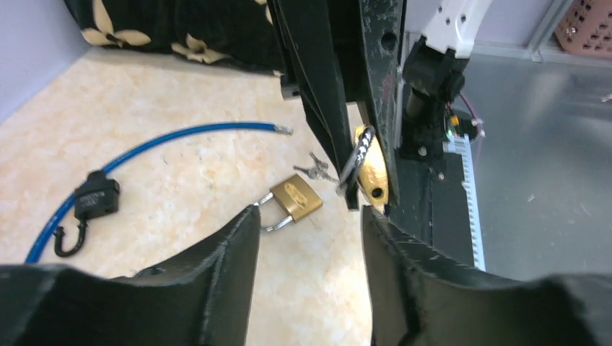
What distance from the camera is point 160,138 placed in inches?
21.20

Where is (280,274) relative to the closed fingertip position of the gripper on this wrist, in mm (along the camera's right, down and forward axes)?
(-39, 112, 250)

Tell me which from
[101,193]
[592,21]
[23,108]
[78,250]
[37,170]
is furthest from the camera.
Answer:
[592,21]

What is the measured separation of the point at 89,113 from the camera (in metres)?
0.586

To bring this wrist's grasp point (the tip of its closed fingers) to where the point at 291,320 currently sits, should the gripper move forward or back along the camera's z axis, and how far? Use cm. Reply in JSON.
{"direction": "forward", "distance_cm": 21.8}

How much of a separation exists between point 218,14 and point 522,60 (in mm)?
654

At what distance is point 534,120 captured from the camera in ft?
1.865

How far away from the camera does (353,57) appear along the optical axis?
165mm

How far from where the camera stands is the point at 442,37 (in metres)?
0.428

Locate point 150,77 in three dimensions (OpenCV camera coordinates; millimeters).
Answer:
(-339, -202, 653)

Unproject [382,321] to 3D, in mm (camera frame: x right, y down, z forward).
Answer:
(25, 51, 107)

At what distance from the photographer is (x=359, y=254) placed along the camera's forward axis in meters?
0.418

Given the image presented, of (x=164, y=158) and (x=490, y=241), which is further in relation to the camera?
(x=164, y=158)

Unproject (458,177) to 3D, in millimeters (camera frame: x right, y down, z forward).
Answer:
(231, 7, 485)

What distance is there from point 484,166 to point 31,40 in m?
0.896

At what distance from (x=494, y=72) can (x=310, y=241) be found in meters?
0.549

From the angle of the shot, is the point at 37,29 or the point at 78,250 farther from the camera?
the point at 37,29

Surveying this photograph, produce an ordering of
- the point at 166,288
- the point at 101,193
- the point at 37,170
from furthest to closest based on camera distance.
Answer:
1. the point at 37,170
2. the point at 101,193
3. the point at 166,288

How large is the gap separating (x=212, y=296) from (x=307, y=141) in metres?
0.472

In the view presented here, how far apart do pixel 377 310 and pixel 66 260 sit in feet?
1.518

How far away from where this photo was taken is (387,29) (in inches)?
5.52

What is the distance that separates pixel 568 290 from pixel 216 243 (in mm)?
86

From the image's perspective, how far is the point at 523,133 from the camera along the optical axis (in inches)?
21.57

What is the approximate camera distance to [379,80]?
14.7 centimetres

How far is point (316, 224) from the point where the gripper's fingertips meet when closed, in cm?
30.0

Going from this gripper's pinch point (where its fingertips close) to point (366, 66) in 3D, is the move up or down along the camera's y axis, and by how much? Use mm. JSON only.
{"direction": "up", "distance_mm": 69}

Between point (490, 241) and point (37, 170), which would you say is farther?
point (37, 170)
